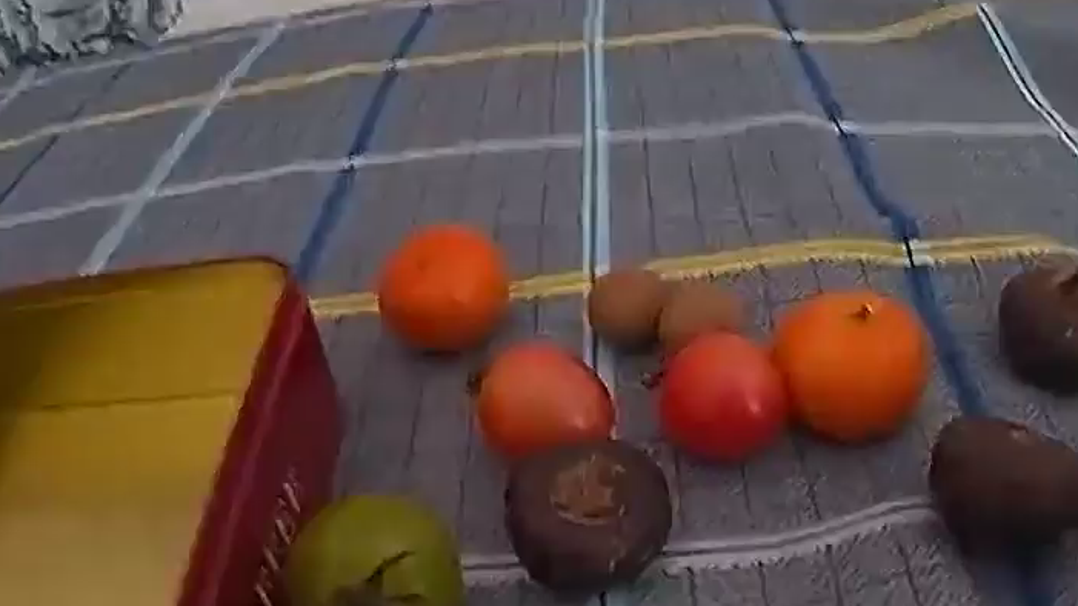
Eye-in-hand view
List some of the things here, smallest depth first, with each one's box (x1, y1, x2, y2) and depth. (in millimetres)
- orange fruit: [772, 291, 930, 443], 223 mm
- red tomato: [475, 341, 615, 460], 225 mm
- red tomato: [658, 331, 789, 463], 225 mm
- orange fruit: [377, 225, 511, 354], 264 mm

